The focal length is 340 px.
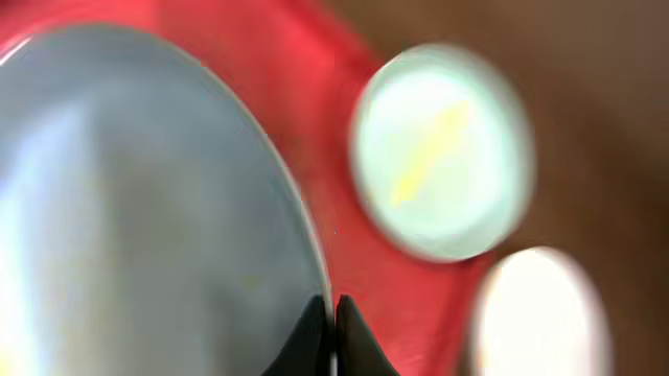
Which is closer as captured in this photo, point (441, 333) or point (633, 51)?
point (441, 333)

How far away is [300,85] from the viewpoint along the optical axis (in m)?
0.271

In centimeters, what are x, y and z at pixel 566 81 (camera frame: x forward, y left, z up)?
(46.6, -32.5, 14.5)

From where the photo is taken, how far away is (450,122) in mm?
321

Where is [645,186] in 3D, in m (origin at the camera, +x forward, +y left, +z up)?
(0.504, -0.472, 0.000)

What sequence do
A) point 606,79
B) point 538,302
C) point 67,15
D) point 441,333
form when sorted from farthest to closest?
point 606,79
point 538,302
point 441,333
point 67,15

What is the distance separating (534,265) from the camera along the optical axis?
0.350 meters

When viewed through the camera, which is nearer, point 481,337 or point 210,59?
point 210,59

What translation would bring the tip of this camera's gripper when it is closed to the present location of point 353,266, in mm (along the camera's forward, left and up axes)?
(164, -17, -26)

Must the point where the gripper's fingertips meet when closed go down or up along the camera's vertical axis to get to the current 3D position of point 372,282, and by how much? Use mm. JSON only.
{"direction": "down", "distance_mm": 39}

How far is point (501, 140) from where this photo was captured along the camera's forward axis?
1.109ft

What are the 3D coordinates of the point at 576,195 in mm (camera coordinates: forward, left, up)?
(419, -305, -11)

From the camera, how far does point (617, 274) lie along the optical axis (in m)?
0.423

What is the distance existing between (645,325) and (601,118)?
28.1 cm

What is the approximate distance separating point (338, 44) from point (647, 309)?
512 millimetres

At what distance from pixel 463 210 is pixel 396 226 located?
0.080 m

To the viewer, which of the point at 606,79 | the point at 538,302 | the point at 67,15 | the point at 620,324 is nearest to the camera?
the point at 67,15

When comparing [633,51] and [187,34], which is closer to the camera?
[187,34]

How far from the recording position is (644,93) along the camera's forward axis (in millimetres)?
492

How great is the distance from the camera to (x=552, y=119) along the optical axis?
16.94 inches

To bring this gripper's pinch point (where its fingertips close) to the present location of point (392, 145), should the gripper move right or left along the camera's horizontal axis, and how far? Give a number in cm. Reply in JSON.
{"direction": "right", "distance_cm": 5.3}

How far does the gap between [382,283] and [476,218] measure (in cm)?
12.2

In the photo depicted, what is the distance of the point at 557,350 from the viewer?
34.0 centimetres

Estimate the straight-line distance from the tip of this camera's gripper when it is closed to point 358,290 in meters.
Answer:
0.168

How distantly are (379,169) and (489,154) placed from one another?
0.418ft

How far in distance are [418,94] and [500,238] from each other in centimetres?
16.6

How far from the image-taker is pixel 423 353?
27.0 centimetres
